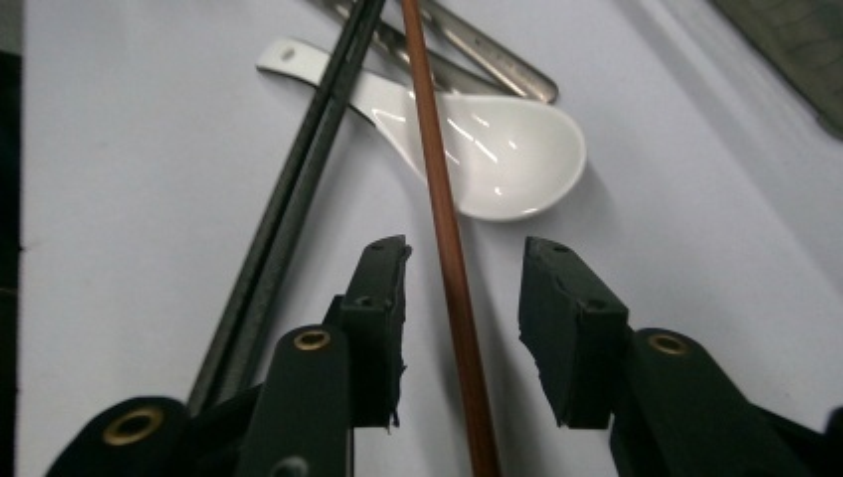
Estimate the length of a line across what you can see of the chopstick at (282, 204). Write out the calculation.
True size ≈ 1.3 cm
Endpoints: (268, 199), (305, 214)
Size in the image = √((305 - 268)² + (214 - 199)²) = 40 px
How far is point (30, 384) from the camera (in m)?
0.133
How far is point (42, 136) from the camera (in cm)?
17.4
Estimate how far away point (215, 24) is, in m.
0.188
